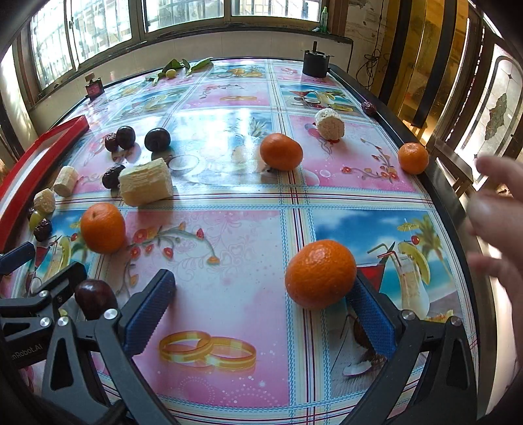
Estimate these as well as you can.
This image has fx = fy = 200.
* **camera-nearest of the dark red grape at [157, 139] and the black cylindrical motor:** the dark red grape
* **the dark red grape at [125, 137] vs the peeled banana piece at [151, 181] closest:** the peeled banana piece
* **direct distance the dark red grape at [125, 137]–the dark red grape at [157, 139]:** 52 mm
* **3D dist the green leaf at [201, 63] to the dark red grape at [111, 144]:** 359 mm
